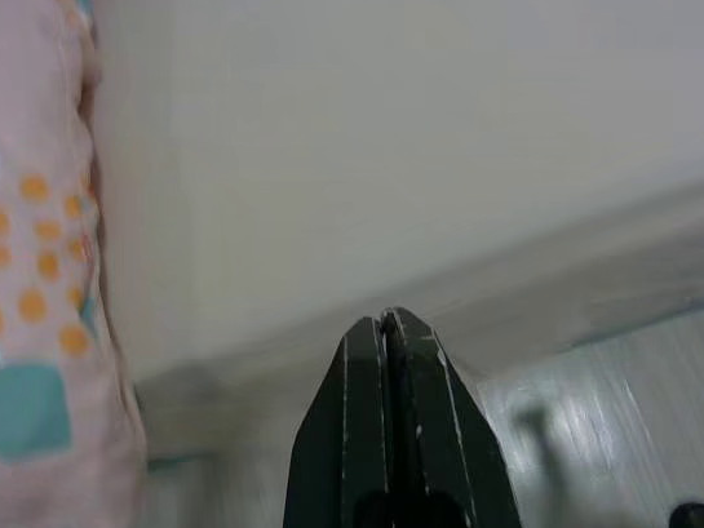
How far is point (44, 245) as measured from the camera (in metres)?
0.314

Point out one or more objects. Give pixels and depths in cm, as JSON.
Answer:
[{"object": "pillow", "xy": [0, 264], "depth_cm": 30.0}]

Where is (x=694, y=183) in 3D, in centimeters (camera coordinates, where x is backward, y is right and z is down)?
(-31.0, 20.1, -4.7)

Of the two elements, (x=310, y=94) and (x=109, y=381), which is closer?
(x=109, y=381)

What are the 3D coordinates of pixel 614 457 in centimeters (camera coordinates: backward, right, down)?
(-64.9, 32.7, 24.2)

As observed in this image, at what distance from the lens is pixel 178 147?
374 mm

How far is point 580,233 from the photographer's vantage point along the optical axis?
0.313 m

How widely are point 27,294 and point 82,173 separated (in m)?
0.096

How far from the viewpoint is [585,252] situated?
0.317 metres

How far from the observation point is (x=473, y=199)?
0.326m

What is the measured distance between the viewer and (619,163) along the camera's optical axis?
320 mm

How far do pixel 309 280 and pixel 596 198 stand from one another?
17.9 centimetres

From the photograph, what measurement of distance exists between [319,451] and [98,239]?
334 millimetres

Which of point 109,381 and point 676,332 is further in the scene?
point 676,332

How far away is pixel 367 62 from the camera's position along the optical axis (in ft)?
1.243

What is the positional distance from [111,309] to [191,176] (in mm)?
103

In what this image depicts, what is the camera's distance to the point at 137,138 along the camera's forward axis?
0.385 meters

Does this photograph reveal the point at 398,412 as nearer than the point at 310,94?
Yes
